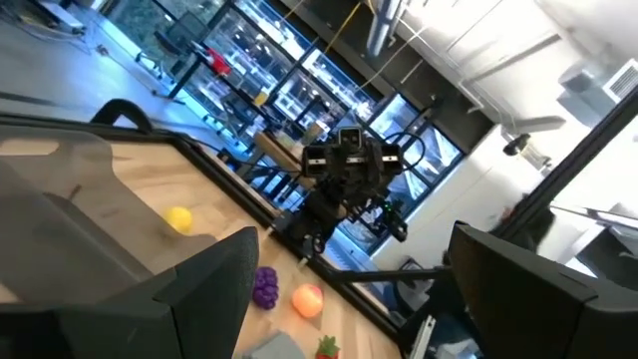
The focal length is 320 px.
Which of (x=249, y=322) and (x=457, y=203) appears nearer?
(x=249, y=322)

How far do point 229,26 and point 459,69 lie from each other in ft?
10.671

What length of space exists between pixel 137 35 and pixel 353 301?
213.33 inches

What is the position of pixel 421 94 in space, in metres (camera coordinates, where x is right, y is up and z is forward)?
(1.400, 1.251, 4.559)

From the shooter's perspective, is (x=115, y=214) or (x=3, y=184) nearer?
(x=3, y=184)

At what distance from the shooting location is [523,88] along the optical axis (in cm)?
373.7

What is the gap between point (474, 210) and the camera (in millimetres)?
4358

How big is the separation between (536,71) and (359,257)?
3084mm

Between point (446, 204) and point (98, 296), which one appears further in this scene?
point (446, 204)

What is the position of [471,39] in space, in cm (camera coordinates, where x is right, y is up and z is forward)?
(176.8, 170.3, 380.7)

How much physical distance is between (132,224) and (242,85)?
451.2cm

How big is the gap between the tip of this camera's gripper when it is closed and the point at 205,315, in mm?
54

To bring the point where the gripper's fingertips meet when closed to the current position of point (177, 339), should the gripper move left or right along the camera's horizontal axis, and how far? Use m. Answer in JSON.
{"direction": "left", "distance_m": 0.037}

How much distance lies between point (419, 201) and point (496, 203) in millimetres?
1011

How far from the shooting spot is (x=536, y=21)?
3.060 m

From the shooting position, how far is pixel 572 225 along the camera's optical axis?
3.722 meters

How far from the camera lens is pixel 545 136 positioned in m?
3.906

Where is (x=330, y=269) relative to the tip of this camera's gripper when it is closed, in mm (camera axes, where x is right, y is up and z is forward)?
(10, -191, 669)

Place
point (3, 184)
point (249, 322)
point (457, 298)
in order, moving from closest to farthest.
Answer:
point (3, 184) < point (249, 322) < point (457, 298)

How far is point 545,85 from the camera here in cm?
349.4

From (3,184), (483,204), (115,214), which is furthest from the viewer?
(483,204)

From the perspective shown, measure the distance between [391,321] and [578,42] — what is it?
3.255 metres

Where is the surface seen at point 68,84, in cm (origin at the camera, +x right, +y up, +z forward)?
(-227.3, 88.1, 285.7)

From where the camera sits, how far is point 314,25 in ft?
15.143

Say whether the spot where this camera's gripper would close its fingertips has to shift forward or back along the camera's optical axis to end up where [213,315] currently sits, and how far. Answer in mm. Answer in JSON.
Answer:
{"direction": "back", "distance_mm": 36}

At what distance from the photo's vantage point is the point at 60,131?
1.038 ft

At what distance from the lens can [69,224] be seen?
0.766ft
